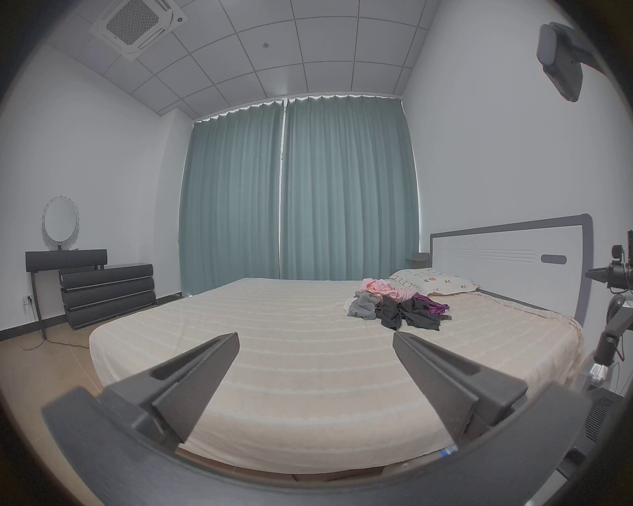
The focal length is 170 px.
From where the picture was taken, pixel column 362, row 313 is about 2.4 feet away.
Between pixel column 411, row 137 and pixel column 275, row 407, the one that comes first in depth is pixel column 275, row 407.
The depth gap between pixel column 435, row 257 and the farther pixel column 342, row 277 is 1.6 feet.
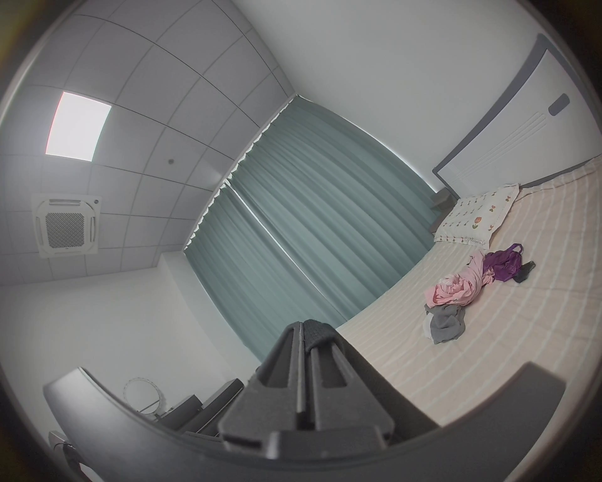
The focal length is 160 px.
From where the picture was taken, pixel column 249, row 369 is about 6.6 feet away.
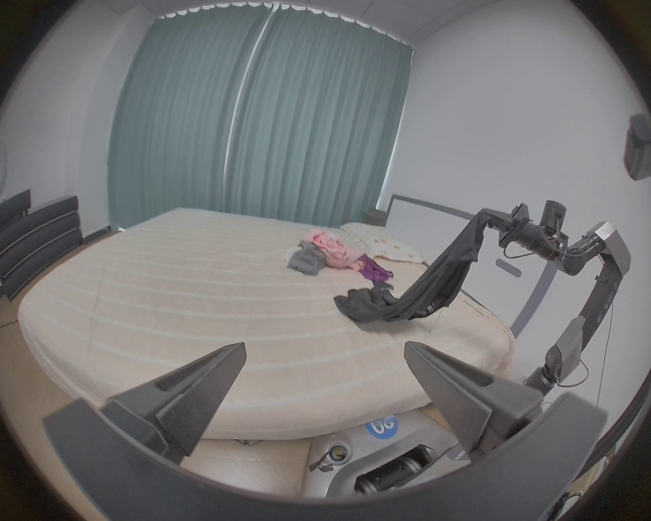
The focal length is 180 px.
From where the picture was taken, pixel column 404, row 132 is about 4.9 feet away.
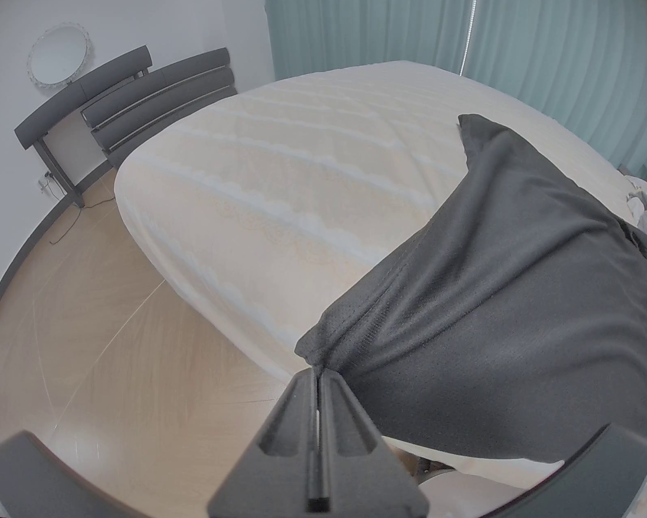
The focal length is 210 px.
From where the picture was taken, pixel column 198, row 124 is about 0.9 feet away.
